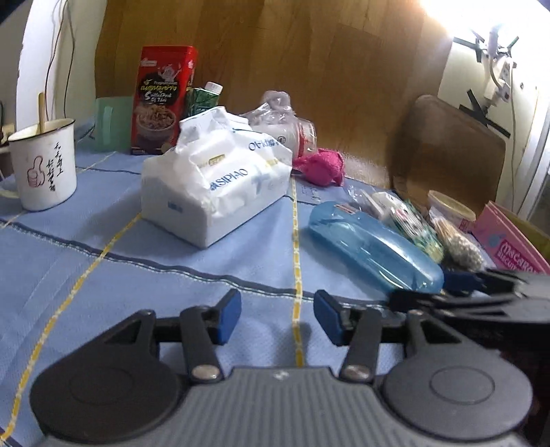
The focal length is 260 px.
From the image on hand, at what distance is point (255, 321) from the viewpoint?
157mm

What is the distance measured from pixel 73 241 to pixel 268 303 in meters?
0.182

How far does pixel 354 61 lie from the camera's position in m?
0.426

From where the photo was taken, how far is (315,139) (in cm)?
42.1

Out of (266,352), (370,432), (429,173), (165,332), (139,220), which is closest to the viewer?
(370,432)

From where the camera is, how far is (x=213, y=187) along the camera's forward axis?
0.199 meters

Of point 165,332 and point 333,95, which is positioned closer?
point 165,332

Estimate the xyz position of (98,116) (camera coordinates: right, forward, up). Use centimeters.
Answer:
(-33.2, 33.7, 20.9)

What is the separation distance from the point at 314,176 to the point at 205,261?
0.842ft

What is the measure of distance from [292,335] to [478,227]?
428 millimetres

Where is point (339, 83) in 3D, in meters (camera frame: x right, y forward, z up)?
(0.124, 0.457, 0.310)

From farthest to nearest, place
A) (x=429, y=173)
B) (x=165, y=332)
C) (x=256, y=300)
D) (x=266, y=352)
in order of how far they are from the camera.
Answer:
(x=429, y=173), (x=256, y=300), (x=266, y=352), (x=165, y=332)

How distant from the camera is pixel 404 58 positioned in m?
0.410

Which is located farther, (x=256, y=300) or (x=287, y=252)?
(x=287, y=252)

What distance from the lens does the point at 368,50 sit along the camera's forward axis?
1.340 ft

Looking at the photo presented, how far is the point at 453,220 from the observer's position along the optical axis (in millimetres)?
298

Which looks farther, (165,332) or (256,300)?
(256,300)

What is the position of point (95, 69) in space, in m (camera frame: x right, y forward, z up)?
(-0.460, 0.403, 0.401)

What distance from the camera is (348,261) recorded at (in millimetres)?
225

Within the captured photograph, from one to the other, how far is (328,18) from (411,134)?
0.313 metres

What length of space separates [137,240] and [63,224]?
96mm

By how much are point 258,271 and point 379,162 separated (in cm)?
46.3

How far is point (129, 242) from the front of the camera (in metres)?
0.189
